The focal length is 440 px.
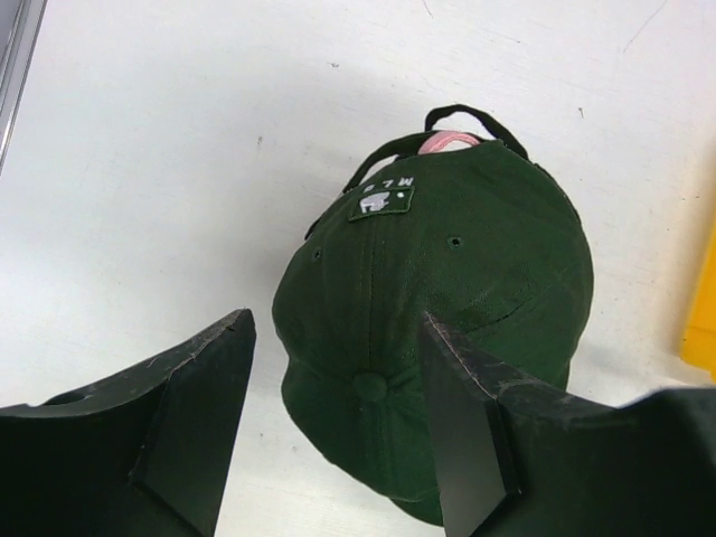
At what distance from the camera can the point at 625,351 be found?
44.7cm

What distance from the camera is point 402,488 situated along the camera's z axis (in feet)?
0.58

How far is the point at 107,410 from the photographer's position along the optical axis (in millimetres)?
66

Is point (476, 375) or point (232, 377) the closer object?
point (476, 375)

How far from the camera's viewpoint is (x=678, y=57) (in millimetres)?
438

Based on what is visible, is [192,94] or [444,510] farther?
[192,94]

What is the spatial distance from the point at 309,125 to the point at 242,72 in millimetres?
79

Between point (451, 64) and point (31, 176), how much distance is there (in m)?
0.41

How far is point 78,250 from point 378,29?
1.145 feet

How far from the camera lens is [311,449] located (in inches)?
16.81

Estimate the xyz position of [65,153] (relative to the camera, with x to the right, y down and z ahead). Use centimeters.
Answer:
(-26.1, -10.9, 39.9)

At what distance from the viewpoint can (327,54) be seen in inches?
16.25

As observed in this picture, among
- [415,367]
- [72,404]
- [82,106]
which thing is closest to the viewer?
[72,404]

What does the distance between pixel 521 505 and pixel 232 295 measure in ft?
1.24

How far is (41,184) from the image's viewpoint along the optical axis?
0.40 m

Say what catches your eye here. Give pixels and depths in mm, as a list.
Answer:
- crown button (369,385): 168 mm
- dark green cap (470,280): 173 mm
- white table (168,134): 405 mm
- back strap (490,121): 426 mm

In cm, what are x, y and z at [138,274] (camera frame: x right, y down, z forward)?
(-19.7, 0.2, 40.8)

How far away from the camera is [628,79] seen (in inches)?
17.13
